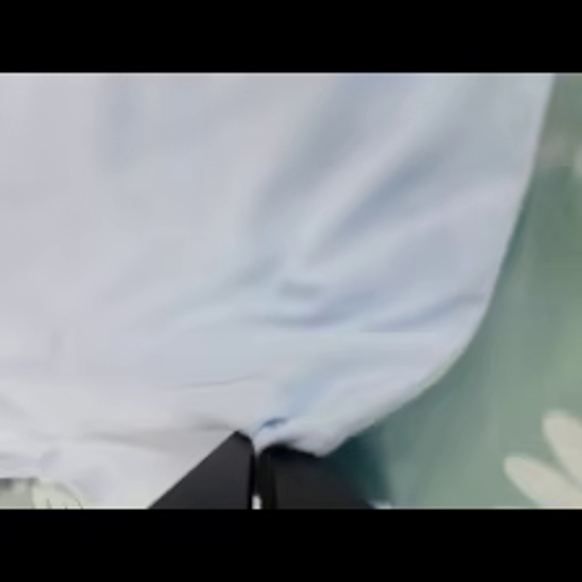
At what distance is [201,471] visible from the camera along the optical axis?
0.493 feet

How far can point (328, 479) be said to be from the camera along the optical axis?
5.79 inches

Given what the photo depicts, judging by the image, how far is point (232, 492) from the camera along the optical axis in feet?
0.46

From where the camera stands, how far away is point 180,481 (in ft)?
0.47

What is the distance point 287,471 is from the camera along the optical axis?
0.15 metres
